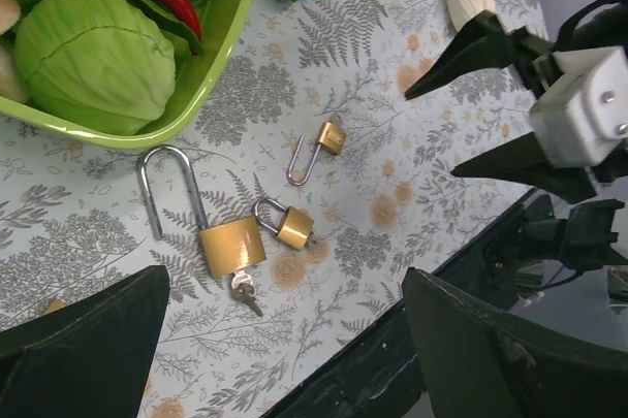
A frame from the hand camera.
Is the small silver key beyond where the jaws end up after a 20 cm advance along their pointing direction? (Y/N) N
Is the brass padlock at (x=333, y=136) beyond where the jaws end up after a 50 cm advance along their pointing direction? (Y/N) N
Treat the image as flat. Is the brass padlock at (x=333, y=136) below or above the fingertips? above
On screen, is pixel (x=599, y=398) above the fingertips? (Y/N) N
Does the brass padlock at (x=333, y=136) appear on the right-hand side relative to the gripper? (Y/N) Y
